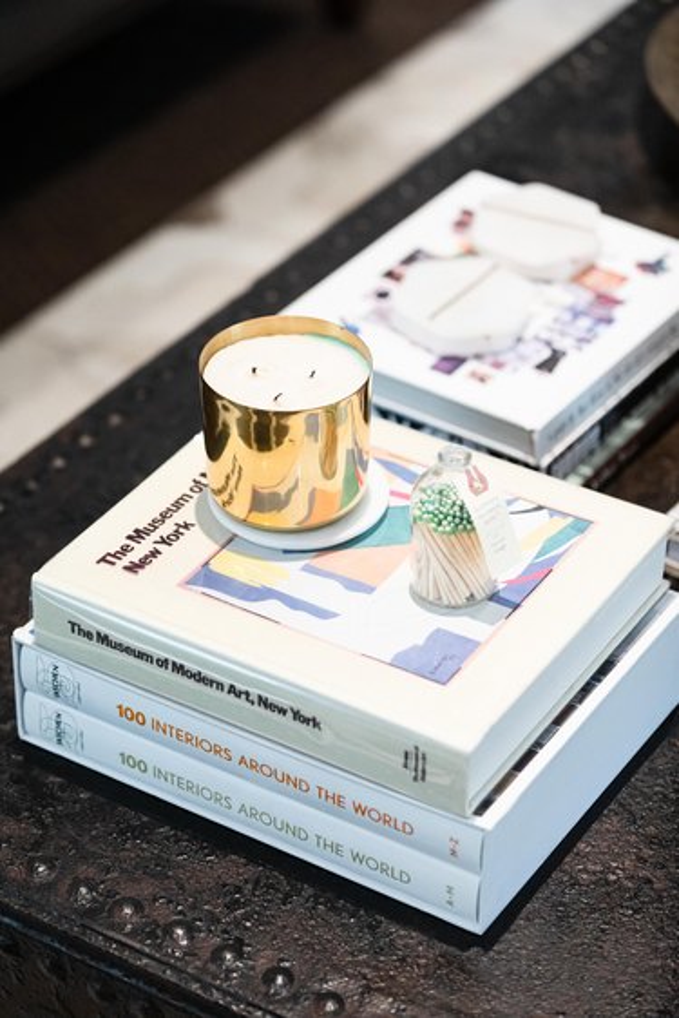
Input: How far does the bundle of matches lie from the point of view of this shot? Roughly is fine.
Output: approximately 5 feet
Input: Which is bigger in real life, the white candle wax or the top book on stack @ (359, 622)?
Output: the top book on stack
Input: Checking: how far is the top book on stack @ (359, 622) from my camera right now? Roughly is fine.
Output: approximately 5 feet
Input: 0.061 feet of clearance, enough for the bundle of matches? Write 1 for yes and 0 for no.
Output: 0
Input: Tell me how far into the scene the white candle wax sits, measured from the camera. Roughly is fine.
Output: approximately 6 feet
